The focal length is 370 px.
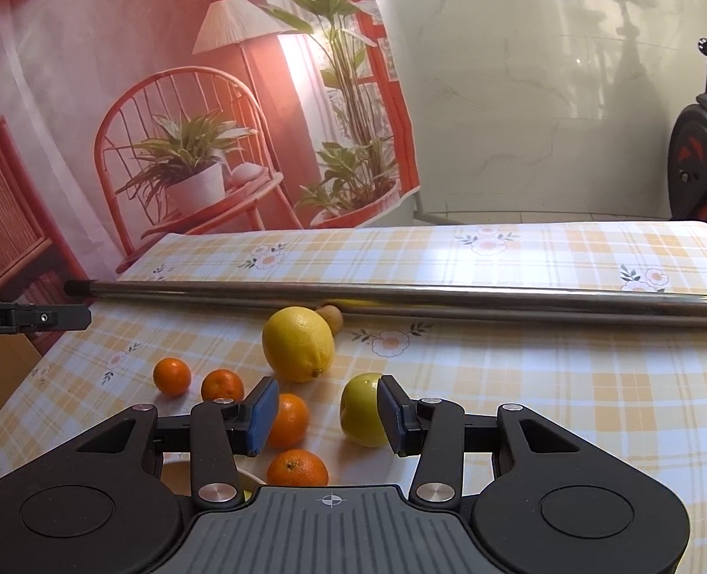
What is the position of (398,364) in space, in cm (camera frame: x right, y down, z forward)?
(3.5, 6.0, 28.2)

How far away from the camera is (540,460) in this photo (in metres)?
0.063

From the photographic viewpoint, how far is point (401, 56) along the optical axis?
1036mm

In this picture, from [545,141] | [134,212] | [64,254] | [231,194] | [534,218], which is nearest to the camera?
[64,254]

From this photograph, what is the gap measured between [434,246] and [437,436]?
34.1 cm

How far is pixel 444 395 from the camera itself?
24.7 cm

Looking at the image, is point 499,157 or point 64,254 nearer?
point 64,254

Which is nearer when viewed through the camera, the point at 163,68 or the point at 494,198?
the point at 163,68

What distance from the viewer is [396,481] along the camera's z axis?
0.204 m

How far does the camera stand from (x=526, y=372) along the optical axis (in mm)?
242

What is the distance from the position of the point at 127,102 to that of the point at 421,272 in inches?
26.44

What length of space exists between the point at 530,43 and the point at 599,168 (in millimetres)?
502

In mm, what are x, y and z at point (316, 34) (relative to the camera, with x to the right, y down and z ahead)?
(-83, -660, 802)

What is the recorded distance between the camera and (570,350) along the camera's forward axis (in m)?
0.244

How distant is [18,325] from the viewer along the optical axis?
0.515ft

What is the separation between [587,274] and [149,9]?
88.7cm

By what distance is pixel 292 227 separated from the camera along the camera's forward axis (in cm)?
96.0

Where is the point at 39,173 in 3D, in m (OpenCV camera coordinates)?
(-0.605, -0.231, 0.504)

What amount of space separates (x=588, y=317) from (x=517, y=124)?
1113mm

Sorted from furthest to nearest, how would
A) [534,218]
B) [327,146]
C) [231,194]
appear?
[534,218] → [327,146] → [231,194]

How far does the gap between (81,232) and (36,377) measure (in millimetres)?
353

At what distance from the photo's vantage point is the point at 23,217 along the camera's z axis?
0.503 metres

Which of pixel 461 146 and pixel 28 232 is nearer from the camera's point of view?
pixel 28 232
